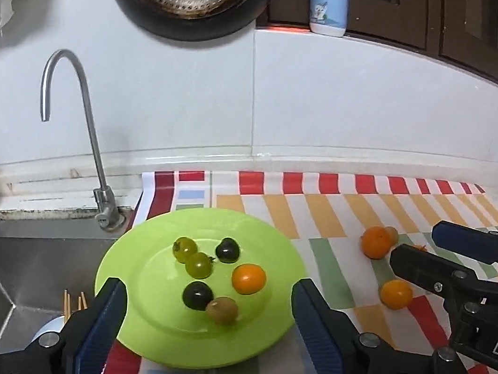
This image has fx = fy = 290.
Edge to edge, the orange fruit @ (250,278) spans 3.5 centimeters.
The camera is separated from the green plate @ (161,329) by 24.7 centimeters.
